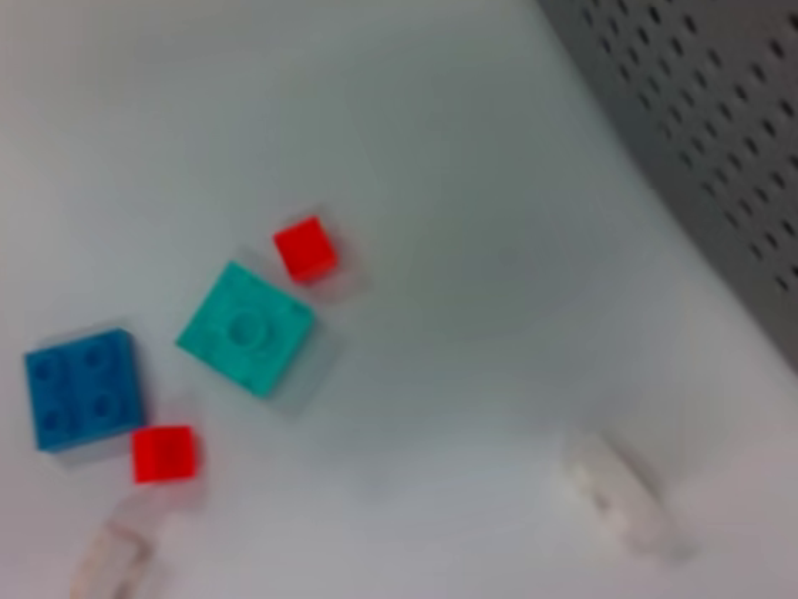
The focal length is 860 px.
Q: Suppose you stand behind the camera facing the same way. Which shoulder, right or left, is the block at x=249, y=329 closer to?
A: left
Q: If you pull the block at x=249, y=329 toward the centre of the photo, on which side of it are you, right or left?
A: right
